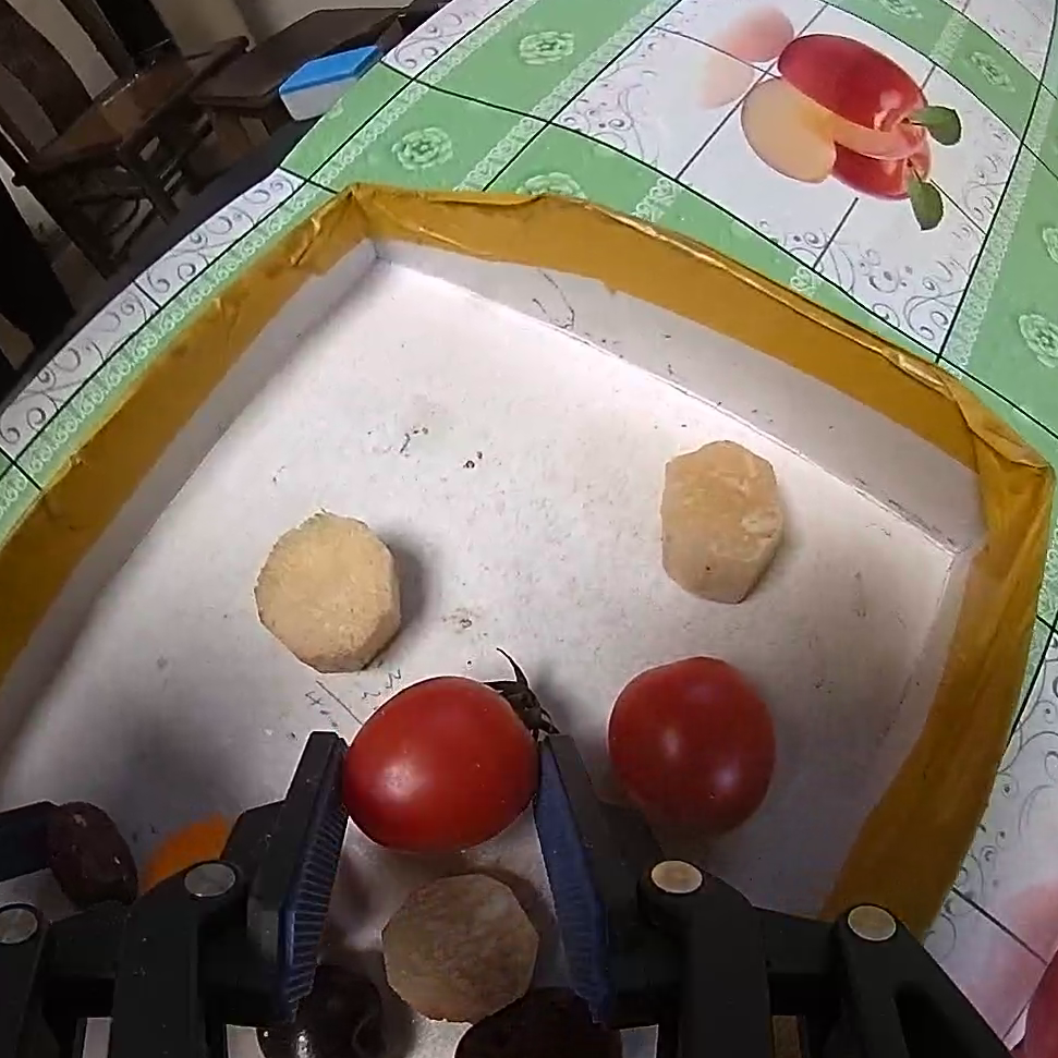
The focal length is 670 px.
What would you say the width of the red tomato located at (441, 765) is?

0.033 metres

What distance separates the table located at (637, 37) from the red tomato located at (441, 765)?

0.245 metres

